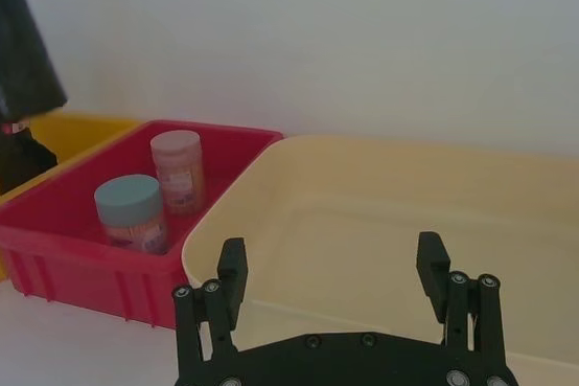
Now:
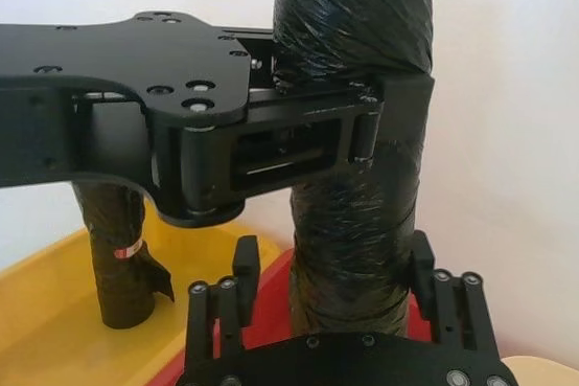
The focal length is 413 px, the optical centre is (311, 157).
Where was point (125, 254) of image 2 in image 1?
[11, 130]
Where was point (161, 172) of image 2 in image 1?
on the gripper
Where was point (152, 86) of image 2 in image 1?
out of view
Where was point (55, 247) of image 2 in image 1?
out of view
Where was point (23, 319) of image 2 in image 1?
out of view
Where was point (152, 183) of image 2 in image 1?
on the gripper
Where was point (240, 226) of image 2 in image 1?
[110, 118]
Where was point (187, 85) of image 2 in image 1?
out of view
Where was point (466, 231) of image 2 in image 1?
[256, 67]
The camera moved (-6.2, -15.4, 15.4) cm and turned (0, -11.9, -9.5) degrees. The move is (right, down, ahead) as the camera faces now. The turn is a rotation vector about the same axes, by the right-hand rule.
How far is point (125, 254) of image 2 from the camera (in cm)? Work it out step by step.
Match in image 1: (11, 130)
Lens distortion: small
Corrected for the turn = (11, 130) rotated by (0, 11.9, 9.5) degrees = (133, 96)
Shift in y = 96 - 254 = -158 px
Pixels from centre = 96 - 157 = -61 px
Depth = (focal length · move down - pixels from centre · move ahead) / shift = (413 · (-15.4) - (-61) · 15.4) / (-158) = (-6360.2 - (-939.4)) / (-158) = -5420.8 / (-158) = 34.3 cm
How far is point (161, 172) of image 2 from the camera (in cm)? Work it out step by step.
Match in image 1: it moves with the camera, so can't triangulate
Depth ≈ 9.1 cm
